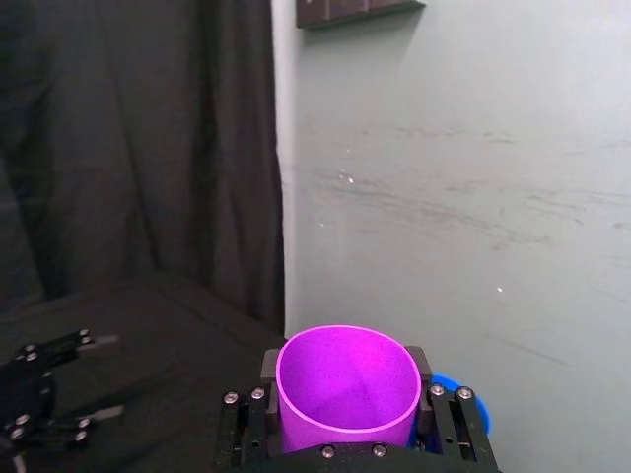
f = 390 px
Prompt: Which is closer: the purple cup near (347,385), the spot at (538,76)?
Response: The purple cup near (347,385).

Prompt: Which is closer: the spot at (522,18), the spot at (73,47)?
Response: The spot at (522,18).

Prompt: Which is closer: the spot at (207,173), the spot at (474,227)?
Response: The spot at (474,227).

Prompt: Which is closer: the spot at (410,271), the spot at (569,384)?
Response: The spot at (569,384).

